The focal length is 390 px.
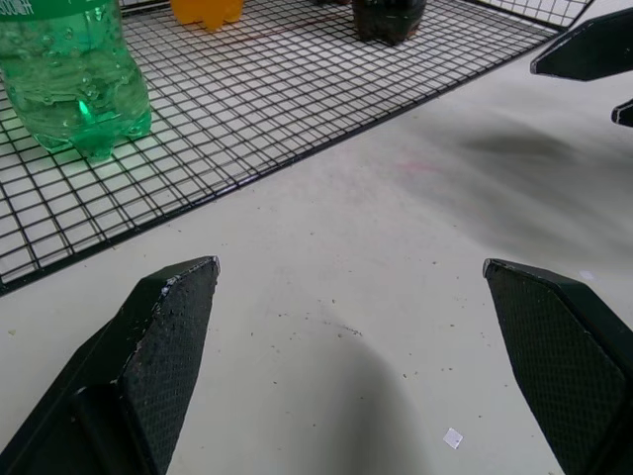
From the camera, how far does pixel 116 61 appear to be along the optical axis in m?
0.180

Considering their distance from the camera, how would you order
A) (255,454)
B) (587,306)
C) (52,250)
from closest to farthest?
(587,306) → (255,454) → (52,250)

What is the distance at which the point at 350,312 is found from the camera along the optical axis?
0.138 m

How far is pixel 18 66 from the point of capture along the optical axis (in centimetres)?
16.2

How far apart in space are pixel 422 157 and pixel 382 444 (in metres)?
0.145

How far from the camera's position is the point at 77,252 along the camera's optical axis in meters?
0.154

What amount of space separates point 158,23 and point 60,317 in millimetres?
289

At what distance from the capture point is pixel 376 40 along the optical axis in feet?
1.071

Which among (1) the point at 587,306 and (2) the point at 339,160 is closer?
(1) the point at 587,306

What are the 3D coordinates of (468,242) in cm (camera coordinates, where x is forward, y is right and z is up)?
(16.2, 6.3, -0.1)

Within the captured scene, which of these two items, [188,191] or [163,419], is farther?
[188,191]

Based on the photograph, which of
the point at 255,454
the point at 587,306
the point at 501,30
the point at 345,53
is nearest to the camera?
the point at 587,306

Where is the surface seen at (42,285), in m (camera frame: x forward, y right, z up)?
(0.141, -0.100, -0.017)

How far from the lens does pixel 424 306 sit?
140 mm

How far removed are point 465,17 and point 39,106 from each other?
1.208 ft

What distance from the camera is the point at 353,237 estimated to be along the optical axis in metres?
0.163

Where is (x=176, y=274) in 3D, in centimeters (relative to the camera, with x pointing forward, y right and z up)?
(8.1, -2.9, -0.7)

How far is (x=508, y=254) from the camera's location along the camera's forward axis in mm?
158

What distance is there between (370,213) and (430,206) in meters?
0.029

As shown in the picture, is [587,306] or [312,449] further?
[312,449]

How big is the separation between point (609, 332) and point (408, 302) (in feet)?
0.263

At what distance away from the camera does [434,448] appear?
10.6 cm

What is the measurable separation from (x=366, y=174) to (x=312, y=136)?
45mm
